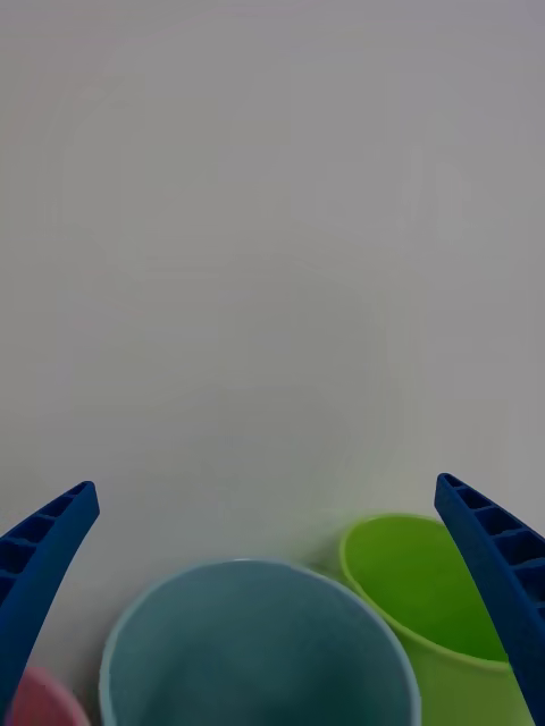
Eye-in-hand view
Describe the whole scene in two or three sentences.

A wrist or gripper camera looks over a plain, pale grey-white surface that fills most of the view. Along the bottom are a teal-blue round container, a bright green one to its right and part of a pink object in the lower left corner. Two dark blue gripper fingers reach in from the left and right edges.

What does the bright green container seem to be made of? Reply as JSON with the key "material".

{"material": "plastic"}

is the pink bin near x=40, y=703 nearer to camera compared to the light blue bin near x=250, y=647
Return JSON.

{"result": true}

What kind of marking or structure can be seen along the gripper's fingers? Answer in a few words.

A row of ribbed, hollow slots

